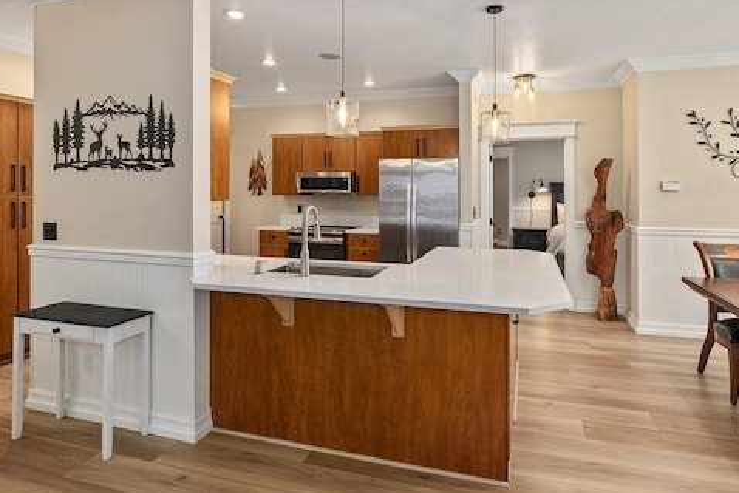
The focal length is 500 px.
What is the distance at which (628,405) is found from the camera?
9.99 feet

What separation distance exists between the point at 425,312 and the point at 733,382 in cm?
219

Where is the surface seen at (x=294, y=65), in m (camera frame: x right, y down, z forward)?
(-0.73, -1.79, 4.89)

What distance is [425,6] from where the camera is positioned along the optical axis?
3.25 m

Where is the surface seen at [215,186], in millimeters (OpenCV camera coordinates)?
(-1025, -410, 3388)

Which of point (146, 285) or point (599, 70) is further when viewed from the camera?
point (599, 70)

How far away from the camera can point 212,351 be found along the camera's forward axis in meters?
2.78

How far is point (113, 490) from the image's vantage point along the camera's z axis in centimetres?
229

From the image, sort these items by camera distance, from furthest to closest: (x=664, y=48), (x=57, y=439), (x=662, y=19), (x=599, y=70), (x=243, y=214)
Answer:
(x=243, y=214) → (x=599, y=70) → (x=664, y=48) → (x=662, y=19) → (x=57, y=439)

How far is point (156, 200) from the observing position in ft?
9.03

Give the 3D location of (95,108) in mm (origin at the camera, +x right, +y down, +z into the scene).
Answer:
(-1542, -781, 2869)

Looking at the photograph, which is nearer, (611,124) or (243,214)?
(611,124)

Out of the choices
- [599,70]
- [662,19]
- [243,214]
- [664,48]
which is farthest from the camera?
[243,214]

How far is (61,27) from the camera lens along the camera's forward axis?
2931 millimetres

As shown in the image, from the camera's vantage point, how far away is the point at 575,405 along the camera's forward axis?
306 cm

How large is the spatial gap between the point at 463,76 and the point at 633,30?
1609 millimetres

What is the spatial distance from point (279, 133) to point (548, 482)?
5305mm

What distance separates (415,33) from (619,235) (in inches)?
125

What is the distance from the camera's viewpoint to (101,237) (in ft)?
9.57

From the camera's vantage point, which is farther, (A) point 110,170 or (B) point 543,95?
(B) point 543,95

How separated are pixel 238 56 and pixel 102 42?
1.89 meters

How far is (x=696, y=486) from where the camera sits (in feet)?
7.21

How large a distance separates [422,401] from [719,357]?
3.02 metres
